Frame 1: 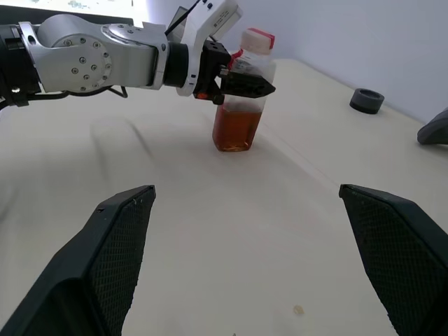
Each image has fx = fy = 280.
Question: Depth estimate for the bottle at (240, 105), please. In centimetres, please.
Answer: 36.6 centimeters

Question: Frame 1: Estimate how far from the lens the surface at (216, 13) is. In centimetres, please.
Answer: 28.3 centimeters

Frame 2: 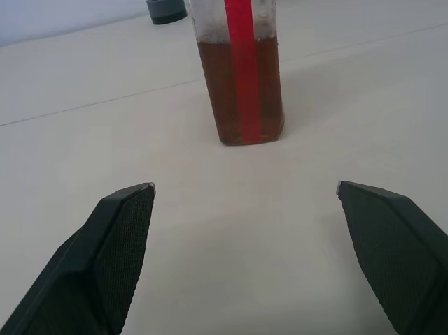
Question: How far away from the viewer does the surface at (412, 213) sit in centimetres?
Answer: 6.9 centimeters

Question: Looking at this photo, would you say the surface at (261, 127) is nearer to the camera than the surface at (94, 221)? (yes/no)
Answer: no

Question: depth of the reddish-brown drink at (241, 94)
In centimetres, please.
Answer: 17.8 centimeters

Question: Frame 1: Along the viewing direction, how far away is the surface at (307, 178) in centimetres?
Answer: 39.4 centimeters

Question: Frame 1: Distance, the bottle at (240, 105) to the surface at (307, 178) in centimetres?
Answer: 14.1 centimeters

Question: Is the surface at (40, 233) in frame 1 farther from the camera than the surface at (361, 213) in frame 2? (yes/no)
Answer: yes

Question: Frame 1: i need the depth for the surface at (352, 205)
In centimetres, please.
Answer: 9.6 centimeters

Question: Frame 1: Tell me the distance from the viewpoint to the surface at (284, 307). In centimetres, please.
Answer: 23.2 centimeters

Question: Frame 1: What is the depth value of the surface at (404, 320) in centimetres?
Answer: 6.9 centimeters

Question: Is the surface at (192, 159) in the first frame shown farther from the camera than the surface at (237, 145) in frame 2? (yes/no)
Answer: yes

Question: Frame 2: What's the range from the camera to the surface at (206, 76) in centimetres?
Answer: 17.7 centimeters

